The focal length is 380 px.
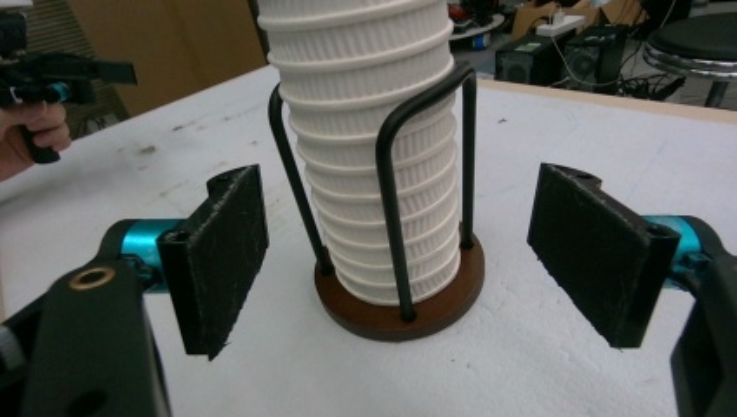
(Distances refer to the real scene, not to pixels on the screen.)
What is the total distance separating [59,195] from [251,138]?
22.2 centimetres

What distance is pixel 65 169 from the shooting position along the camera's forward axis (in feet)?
1.598

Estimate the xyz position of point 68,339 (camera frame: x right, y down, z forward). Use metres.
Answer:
(-0.042, 0.019, 0.053)

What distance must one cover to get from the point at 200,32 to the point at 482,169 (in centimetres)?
195.8

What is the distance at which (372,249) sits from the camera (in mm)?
183

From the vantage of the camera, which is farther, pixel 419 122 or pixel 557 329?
pixel 557 329

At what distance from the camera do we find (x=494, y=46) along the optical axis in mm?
2945

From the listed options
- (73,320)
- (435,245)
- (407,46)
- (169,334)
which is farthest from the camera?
(169,334)

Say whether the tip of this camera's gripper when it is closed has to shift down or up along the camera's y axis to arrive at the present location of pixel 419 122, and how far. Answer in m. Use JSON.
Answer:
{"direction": "up", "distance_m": 0.041}

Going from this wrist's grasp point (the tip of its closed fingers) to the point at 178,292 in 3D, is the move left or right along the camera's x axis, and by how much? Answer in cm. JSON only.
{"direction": "left", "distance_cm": 4.6}

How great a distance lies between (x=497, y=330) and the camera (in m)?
0.199

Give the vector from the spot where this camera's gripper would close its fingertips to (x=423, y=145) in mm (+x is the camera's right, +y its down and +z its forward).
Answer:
(14, -33, 46)

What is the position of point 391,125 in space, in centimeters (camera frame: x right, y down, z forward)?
(0.9, -2.9, 13.6)

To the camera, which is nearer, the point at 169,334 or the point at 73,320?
the point at 73,320

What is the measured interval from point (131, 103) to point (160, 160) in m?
1.648

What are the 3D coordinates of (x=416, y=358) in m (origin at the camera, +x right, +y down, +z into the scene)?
(0.025, 0.078, 0.194)

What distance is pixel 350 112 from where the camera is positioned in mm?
143

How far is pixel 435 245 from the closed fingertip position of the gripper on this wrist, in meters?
0.083

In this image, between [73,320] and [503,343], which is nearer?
[73,320]

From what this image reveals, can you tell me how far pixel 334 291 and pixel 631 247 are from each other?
0.570 feet

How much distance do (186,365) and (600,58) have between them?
1762mm

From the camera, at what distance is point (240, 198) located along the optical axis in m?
0.094

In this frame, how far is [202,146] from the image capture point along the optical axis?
1.551ft

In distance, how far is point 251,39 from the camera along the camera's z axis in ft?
6.614

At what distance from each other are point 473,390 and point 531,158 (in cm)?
21.8

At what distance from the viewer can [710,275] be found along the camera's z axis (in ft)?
0.221

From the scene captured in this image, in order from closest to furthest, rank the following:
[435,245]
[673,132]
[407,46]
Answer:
1. [407,46]
2. [435,245]
3. [673,132]
